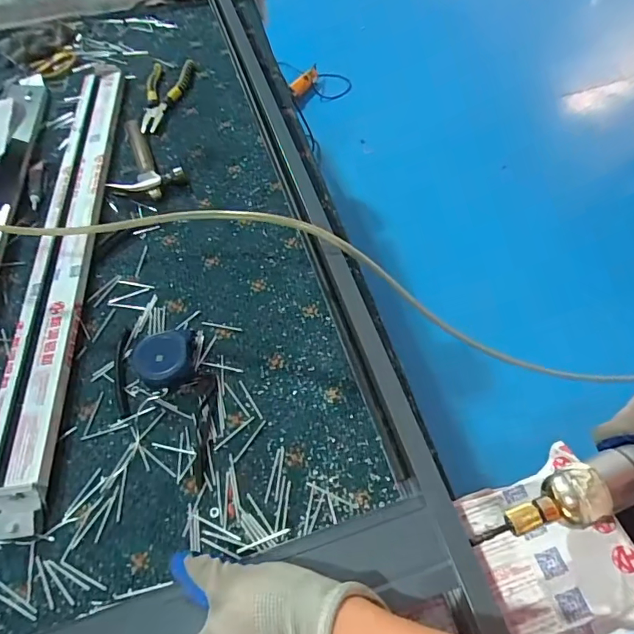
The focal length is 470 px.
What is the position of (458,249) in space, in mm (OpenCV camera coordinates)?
(567, -273, 1888)

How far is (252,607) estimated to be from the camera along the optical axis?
29.1cm

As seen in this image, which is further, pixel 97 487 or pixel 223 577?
pixel 97 487

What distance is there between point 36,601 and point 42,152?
631mm

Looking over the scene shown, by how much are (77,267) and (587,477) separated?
1.927 feet

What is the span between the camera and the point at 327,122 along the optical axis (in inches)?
75.52

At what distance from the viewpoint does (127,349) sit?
56.0cm

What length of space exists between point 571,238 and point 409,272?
2.033 feet

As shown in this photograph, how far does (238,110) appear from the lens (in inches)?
30.77

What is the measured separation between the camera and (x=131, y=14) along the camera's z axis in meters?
0.916

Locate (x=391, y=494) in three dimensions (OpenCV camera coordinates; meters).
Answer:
(0.071, 0.170, 0.454)

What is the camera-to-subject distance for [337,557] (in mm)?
344

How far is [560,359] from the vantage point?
176.9cm

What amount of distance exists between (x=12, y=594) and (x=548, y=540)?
47.3 centimetres

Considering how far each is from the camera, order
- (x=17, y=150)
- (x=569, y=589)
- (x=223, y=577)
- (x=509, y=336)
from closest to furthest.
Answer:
(x=223, y=577) < (x=569, y=589) < (x=17, y=150) < (x=509, y=336)

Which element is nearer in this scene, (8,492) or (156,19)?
(8,492)

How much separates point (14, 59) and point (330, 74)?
151.6 cm

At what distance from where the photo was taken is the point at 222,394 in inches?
20.61

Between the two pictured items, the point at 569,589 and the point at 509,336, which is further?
the point at 509,336

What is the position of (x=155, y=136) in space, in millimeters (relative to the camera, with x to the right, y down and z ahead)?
(-254, -285, 747)

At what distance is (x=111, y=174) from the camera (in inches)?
27.37

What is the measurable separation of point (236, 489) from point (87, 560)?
14.7 cm

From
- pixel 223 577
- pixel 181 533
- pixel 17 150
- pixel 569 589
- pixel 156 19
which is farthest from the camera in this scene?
pixel 156 19
